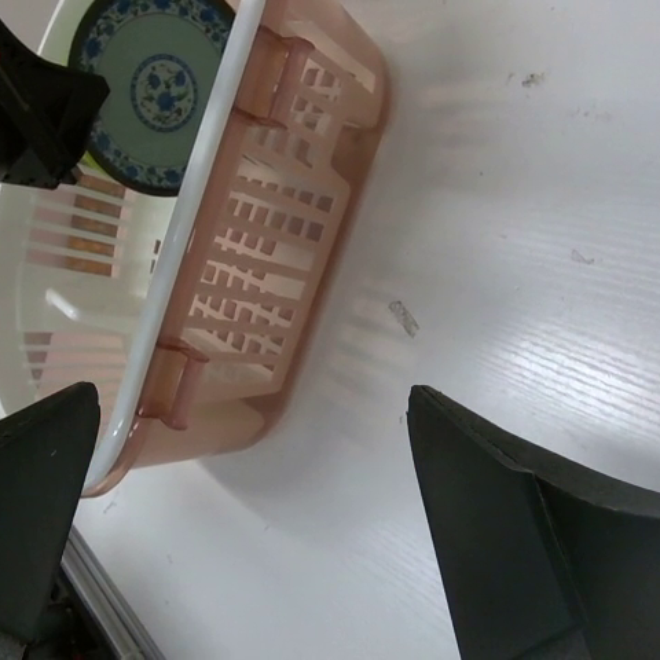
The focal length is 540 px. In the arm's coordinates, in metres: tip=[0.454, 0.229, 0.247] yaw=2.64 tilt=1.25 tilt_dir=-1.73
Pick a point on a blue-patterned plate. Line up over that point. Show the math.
Blue-patterned plate: at (154, 48)
Going straight down, the gripper lands at: (542, 427)
Error right in the image ≈ -0.178 m
Error up in the image ≈ 0.263 m
Image right, in the arm's axes = (cos(yaw), sin(yaw)) = (cos(2.64), sin(2.64)) = (-0.877, 0.481)
Image up, in the arm's axes = (-sin(yaw), cos(yaw)) = (-0.481, -0.877)
Move = error right × image right + error up × image up = -0.178 × (-0.877, 0.481) + 0.263 × (-0.481, -0.877) = (0.030, -0.316) m
Goal = tip + move = (0.454, 0.229) + (0.030, -0.316) = (0.484, -0.087) m
Length of the move = √(0.030² + (-0.316)²) = 0.317 m
Lined up to begin with (within 0.02 m)? 0.317 ≥ 0.02, so no
